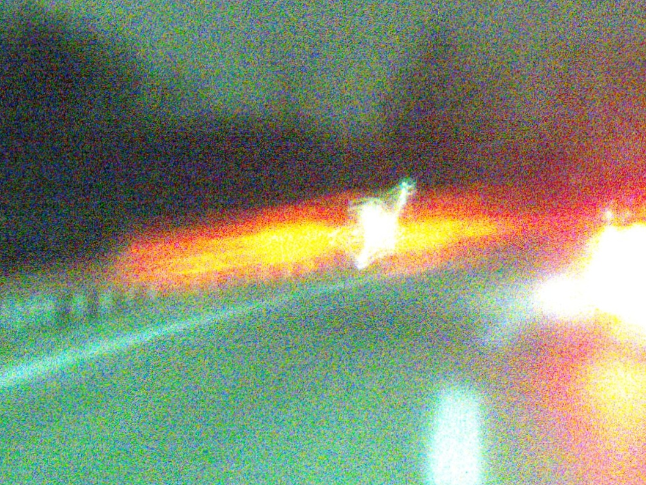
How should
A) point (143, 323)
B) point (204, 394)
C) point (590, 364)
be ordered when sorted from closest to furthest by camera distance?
point (204, 394)
point (590, 364)
point (143, 323)

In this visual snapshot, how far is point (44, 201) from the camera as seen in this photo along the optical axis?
1475 inches

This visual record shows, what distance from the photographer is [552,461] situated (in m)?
13.1

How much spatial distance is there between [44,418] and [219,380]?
3847 millimetres

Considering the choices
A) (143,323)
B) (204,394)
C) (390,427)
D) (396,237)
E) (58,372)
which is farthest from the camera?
(396,237)

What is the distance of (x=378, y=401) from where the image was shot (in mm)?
17119

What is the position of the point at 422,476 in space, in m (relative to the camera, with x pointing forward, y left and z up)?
(12.37, -0.58, -1.37)

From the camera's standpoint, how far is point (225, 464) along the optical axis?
41.0 feet

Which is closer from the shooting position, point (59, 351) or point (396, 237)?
point (59, 351)

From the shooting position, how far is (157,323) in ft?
82.2

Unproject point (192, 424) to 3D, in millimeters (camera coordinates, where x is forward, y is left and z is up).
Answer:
(14919, 932, -1283)

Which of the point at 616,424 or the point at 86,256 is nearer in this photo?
the point at 616,424

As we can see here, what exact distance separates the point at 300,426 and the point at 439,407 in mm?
1819

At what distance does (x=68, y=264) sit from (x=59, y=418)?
2266 centimetres

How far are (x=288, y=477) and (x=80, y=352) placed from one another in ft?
30.9

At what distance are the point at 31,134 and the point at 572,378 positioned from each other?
21.0m

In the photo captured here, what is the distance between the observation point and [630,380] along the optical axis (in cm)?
2009

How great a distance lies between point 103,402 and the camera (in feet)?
52.2

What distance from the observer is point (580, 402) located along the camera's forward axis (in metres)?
17.0

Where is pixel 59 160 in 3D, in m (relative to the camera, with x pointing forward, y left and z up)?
(38.01, 4.79, 1.48)

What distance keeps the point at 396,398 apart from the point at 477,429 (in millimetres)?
2198

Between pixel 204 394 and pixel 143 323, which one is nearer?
pixel 204 394

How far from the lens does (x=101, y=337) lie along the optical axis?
22.3 meters
